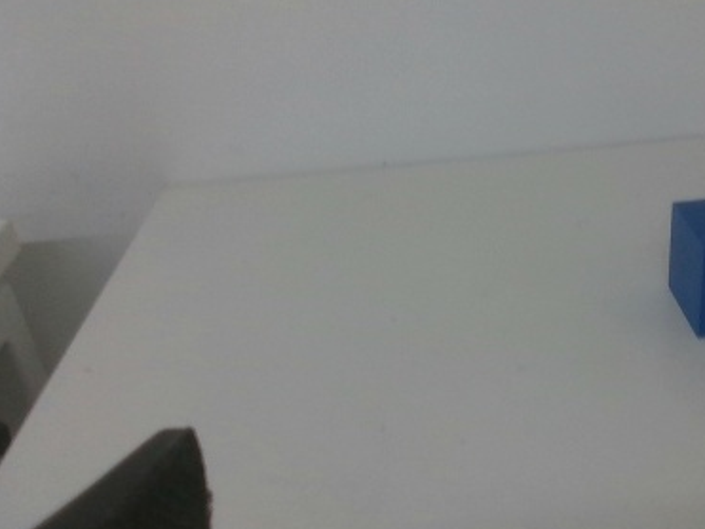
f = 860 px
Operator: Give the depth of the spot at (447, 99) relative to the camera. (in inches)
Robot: The camera is 23.7 in from the spot at (447, 99).
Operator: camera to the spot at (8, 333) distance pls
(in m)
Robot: 0.656 m or so.
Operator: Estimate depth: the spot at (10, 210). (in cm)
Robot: 67.9 cm from the camera.
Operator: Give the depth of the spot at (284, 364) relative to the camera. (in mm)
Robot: Its depth is about 429 mm.
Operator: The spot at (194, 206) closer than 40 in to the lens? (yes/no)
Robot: yes
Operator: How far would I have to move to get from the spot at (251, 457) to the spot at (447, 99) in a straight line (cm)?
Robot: I get 32.3 cm.
